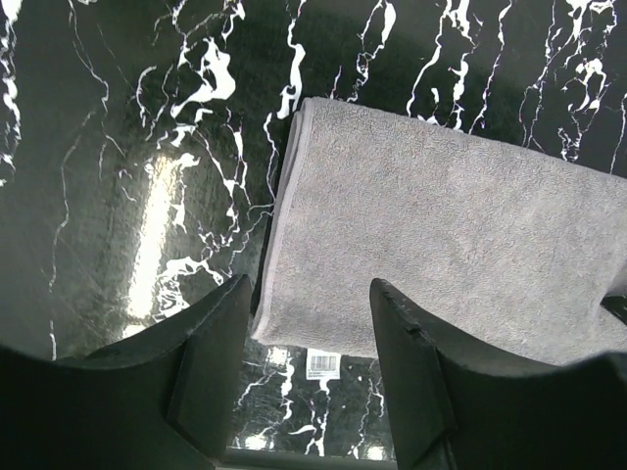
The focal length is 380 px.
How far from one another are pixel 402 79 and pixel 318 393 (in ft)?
0.871

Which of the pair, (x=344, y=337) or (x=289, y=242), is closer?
(x=289, y=242)

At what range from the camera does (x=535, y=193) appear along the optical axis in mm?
303

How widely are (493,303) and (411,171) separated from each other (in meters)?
0.136

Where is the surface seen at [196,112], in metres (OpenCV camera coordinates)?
(-0.083, -0.088, 0.266)

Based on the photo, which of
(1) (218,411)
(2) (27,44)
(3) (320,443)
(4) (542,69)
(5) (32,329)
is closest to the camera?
(1) (218,411)

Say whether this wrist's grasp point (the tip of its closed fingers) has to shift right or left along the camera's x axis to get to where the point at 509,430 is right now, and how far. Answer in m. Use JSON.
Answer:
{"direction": "right", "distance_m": 0.029}

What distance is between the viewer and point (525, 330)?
1.086ft

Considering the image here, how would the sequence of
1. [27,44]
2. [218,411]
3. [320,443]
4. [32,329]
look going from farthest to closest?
[320,443] > [32,329] > [27,44] > [218,411]

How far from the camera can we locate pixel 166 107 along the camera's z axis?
26.2cm

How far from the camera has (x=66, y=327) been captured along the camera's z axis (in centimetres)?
28.1

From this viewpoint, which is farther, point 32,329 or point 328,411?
point 328,411

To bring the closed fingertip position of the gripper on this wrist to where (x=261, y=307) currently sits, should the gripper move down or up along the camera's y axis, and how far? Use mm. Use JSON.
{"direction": "down", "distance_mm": 32}

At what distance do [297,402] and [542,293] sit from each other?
23.2 cm

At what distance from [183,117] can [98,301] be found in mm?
149

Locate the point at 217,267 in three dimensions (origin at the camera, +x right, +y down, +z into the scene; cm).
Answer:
(-7.4, 2.2, 29.2)

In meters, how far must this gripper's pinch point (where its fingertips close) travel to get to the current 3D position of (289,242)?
0.130

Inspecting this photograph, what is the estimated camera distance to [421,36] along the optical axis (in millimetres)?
283

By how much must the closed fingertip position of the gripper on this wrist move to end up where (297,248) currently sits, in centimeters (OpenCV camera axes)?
(-1.1, -1.2, 13.0)

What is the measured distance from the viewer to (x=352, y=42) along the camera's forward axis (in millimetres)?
275

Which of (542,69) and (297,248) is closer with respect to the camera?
(297,248)

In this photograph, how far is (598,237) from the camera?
32.5 centimetres

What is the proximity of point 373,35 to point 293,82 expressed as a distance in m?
0.069

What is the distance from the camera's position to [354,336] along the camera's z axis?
0.301m

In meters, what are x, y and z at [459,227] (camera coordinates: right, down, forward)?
(0.114, -0.009, 0.299)

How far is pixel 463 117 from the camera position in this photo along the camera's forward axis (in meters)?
0.302

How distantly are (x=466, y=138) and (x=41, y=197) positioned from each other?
0.305m
